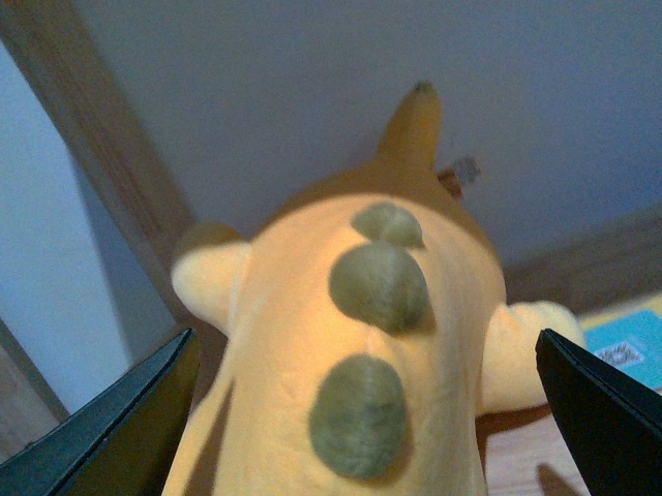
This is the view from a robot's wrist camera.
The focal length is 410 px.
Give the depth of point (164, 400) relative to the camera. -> Approx. 3.3 inches
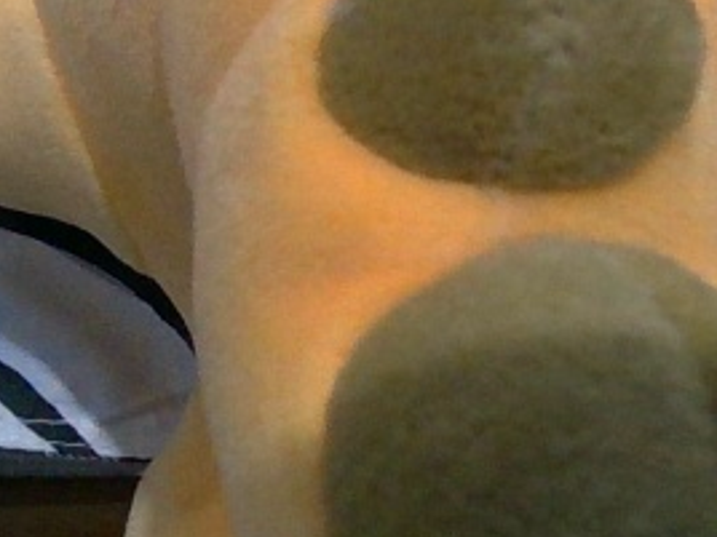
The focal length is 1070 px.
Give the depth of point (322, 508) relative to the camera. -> Approx. 2.2 inches
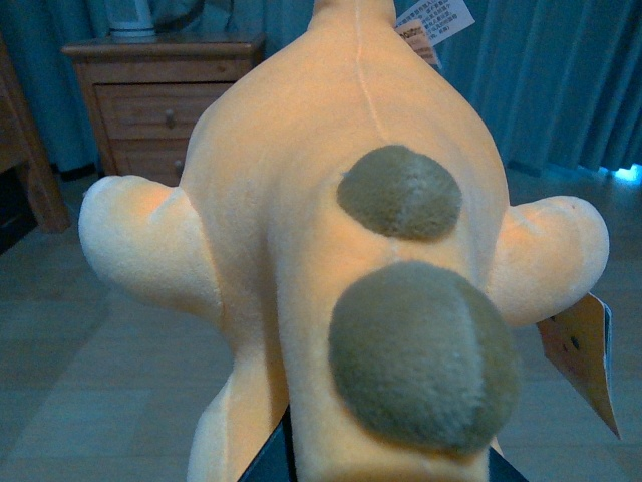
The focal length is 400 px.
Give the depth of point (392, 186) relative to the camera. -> Approx. 2.4 inches
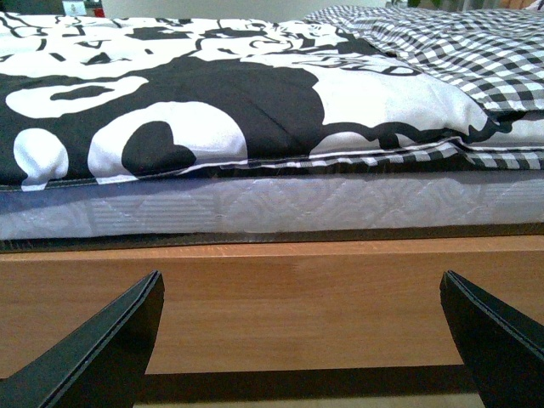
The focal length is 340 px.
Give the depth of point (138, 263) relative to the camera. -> Approx. 10.3 inches
